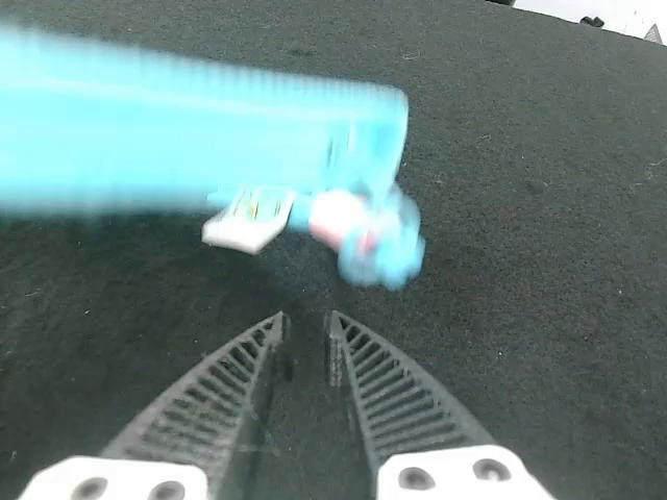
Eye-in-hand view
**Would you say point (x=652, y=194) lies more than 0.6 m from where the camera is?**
No

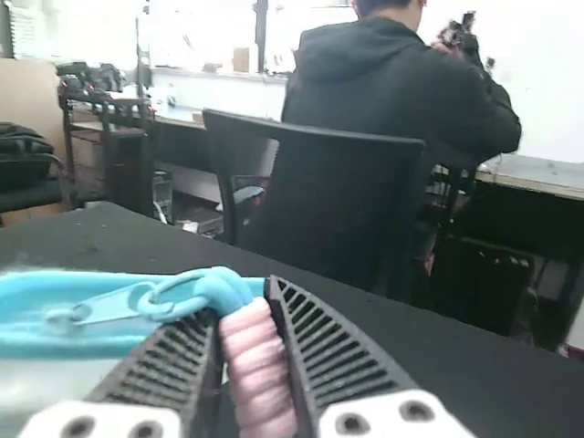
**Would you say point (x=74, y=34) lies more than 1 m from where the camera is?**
Yes

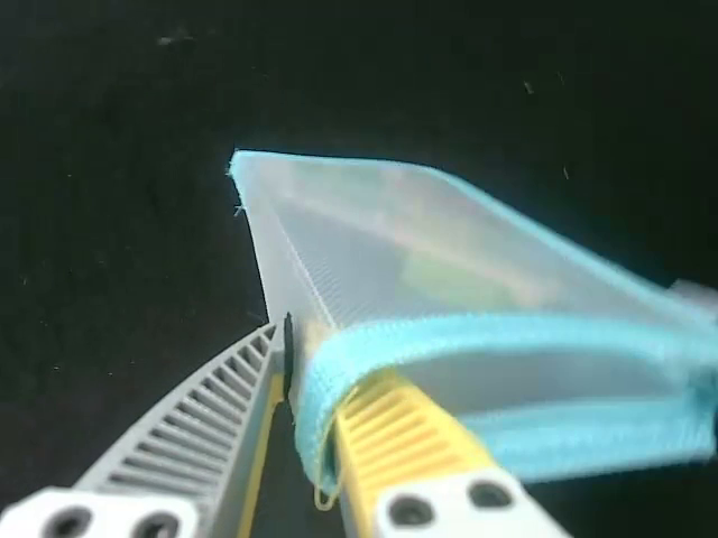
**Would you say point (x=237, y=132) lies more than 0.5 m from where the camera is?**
No

